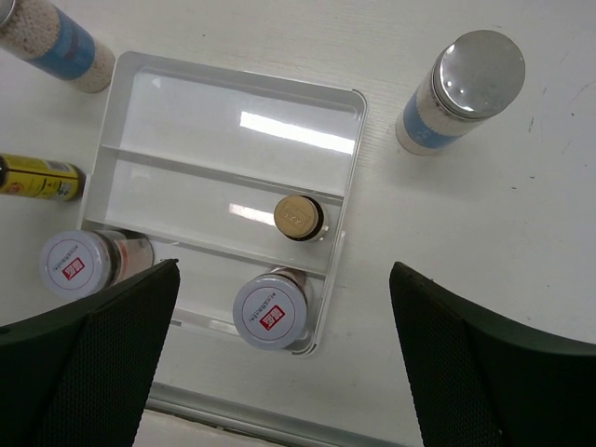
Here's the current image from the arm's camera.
the lid at pixel (479,74) left/right of gripper = right
fingers to the lid at pixel (479,74) forward along the gripper's axis (centimeters) = 15
the tray at pixel (206,144) side relative to gripper (left/right) = left
forward reach from the jaw tips to the blue label at pixel (67,60) (centimeters) = 26
the blue label at pixel (67,60) sideways distance from gripper (centimeters; count left as positive) = +22
